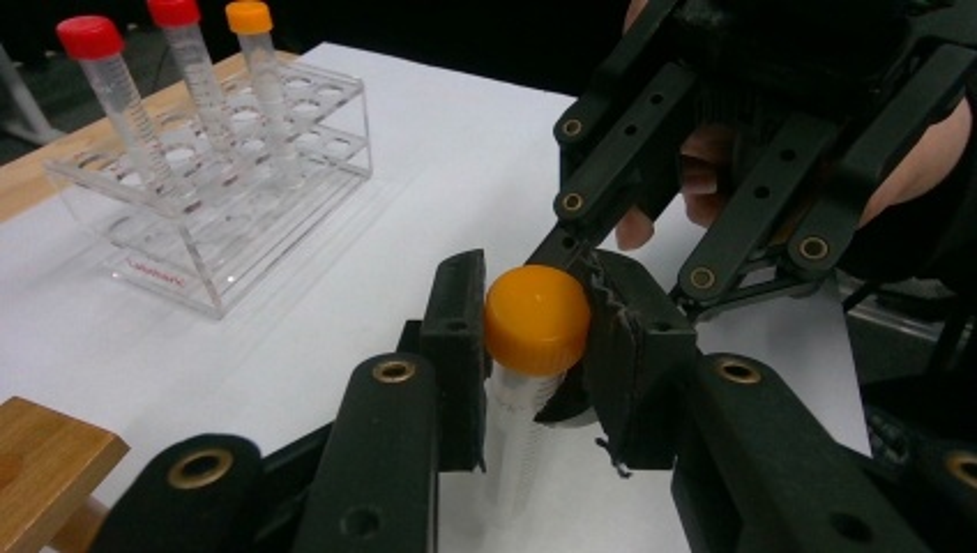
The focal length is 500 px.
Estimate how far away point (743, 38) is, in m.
0.124
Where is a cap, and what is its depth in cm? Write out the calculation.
Pixel: (538, 309)
Edges: (536, 266), (536, 374)
Size in pixels = 374 - 266 = 108 px
True size ≈ 2.2 cm
Depth = focal length × true size / size in pixels = 500 × 2.2 / 108 = 10.2 cm
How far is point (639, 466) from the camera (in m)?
0.081
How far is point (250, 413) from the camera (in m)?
0.229
